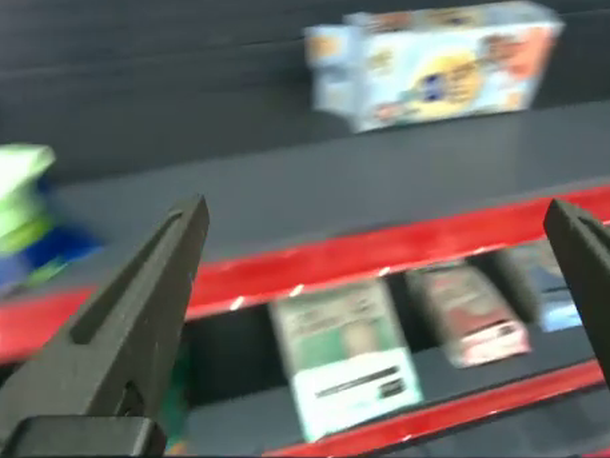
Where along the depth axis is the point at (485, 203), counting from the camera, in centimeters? 37.6
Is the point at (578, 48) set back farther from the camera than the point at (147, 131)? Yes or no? yes
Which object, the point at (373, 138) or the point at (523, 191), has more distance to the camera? point at (373, 138)
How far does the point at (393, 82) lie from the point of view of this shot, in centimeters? 43.4
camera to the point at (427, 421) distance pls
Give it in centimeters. 64.9
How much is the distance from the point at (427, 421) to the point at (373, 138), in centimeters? 44.1
